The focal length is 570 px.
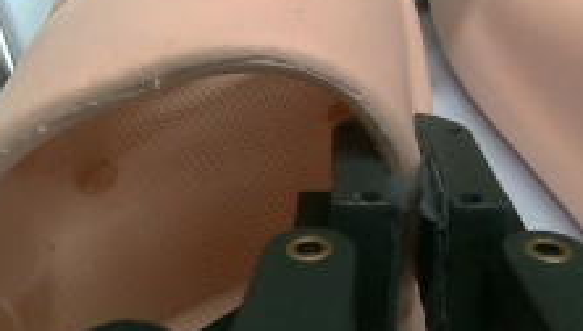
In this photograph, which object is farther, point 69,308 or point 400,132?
point 69,308

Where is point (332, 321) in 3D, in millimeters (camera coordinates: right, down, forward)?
(5, 17, 63)

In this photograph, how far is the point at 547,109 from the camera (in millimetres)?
172

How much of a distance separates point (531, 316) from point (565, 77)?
0.399 feet

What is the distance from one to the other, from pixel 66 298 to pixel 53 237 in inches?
0.55

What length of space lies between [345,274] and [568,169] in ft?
0.43

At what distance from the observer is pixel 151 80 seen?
0.09m

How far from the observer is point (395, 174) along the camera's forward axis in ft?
0.31

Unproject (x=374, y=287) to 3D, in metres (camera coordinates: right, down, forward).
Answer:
(0.012, 0.018, 0.083)

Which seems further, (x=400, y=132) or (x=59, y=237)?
(x=59, y=237)

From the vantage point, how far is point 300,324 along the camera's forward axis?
0.206 ft

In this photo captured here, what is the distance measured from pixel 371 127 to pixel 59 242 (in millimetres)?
81

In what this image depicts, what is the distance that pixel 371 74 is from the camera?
9.5 centimetres

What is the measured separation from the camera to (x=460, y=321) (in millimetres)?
81

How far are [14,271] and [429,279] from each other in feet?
0.27

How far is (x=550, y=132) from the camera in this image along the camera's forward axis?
0.17 metres

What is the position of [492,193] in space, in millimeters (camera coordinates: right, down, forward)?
(30, 4, 83)

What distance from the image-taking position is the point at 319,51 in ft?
0.30

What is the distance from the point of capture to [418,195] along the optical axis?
0.10 m
